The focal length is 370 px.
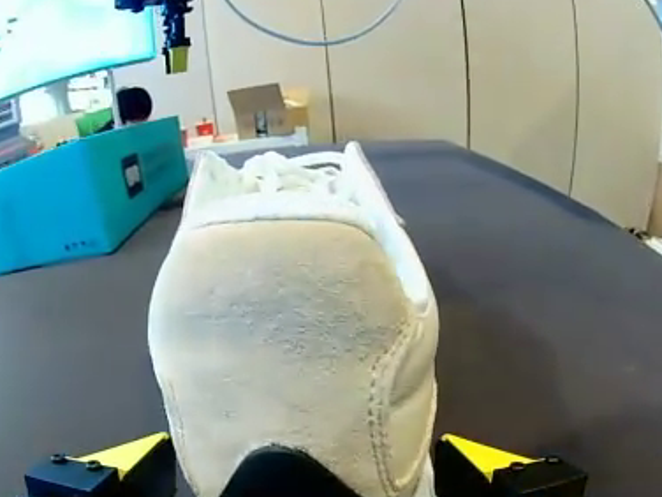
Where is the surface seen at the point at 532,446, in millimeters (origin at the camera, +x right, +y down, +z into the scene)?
(95, 86, 135)

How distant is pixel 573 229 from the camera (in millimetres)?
377

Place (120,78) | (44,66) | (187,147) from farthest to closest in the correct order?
(120,78)
(187,147)
(44,66)

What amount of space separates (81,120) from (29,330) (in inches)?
127.71

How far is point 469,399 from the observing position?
16.8 centimetres

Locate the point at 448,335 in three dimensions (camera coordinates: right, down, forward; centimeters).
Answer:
(7.3, 5.2, 21.7)

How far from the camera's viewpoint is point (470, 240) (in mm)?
351

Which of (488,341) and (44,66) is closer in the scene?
(488,341)

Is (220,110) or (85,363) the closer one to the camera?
(85,363)

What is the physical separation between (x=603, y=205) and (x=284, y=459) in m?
2.927

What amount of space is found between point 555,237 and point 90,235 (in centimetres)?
52.5

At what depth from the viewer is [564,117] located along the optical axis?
1.965m

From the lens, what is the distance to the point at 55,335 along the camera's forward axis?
0.234 metres

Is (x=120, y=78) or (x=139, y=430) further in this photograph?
(x=120, y=78)

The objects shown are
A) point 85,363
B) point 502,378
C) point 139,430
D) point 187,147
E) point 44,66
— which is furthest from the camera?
point 187,147

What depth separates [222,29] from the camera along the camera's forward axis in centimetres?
203.6

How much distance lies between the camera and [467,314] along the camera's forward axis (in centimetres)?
23.6

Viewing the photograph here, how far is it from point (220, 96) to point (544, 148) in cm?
211.1

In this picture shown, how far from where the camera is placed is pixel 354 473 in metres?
0.073

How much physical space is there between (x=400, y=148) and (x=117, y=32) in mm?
1264

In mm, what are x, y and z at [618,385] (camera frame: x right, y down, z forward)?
(171, 71, 159)

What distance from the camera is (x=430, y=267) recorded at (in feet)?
0.993

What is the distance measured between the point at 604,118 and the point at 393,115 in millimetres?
1493
